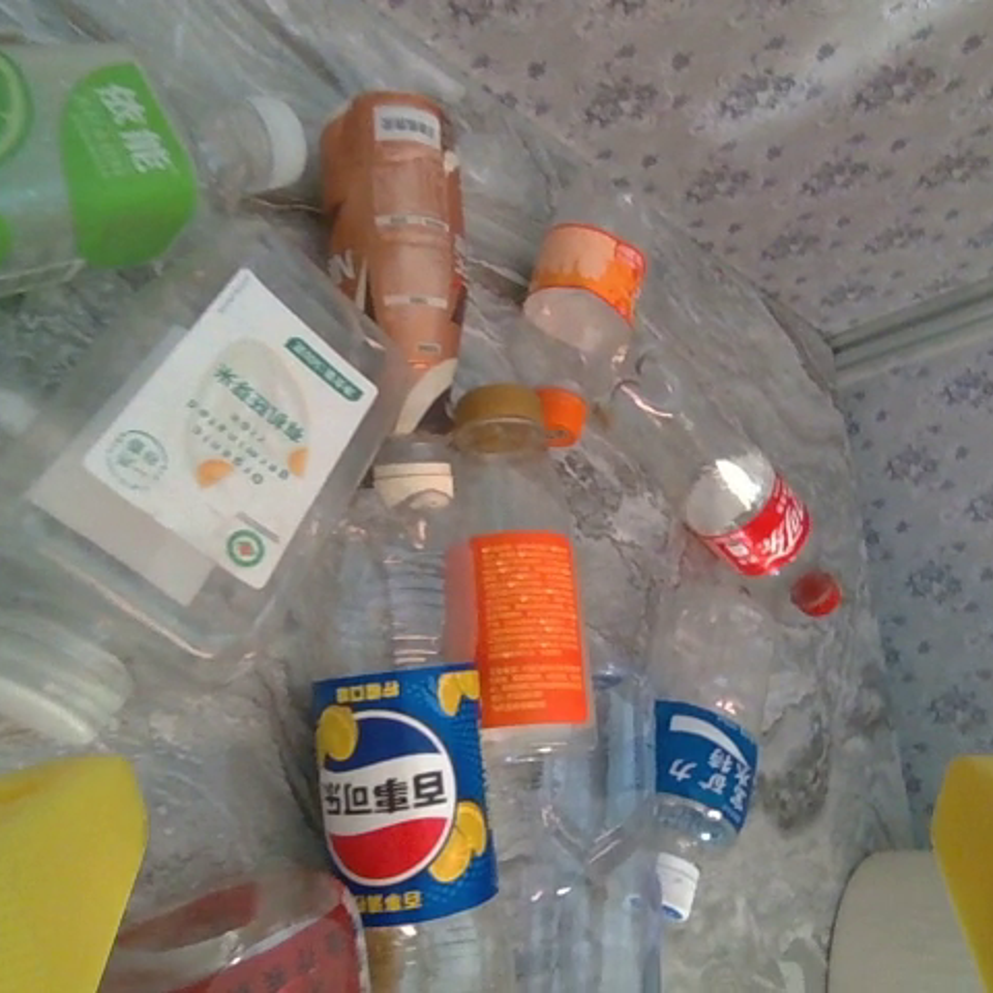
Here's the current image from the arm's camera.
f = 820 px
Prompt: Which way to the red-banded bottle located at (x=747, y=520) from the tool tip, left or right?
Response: Right

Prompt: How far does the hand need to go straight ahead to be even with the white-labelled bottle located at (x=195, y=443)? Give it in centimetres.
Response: 14.8cm

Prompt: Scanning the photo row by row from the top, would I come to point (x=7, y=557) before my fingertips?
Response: Yes

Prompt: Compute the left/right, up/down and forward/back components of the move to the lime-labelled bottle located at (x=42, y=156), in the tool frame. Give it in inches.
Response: Left 5.2in, up 2.4in, forward 6.4in

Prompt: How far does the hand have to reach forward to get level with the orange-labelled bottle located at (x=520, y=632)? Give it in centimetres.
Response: 18.8cm

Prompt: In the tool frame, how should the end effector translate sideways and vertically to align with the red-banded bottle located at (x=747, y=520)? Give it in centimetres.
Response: Right 12.5cm, down 14.6cm

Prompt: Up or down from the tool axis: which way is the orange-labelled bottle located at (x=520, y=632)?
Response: Down

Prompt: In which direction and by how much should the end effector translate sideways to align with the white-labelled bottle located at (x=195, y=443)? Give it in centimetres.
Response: Left 9.8cm

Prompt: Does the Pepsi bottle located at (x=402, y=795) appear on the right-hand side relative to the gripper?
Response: No

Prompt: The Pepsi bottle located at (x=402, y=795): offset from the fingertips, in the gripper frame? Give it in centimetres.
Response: Left 4.1cm, down 12.2cm, forward 12.0cm

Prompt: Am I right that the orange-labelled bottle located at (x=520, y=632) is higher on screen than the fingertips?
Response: Yes

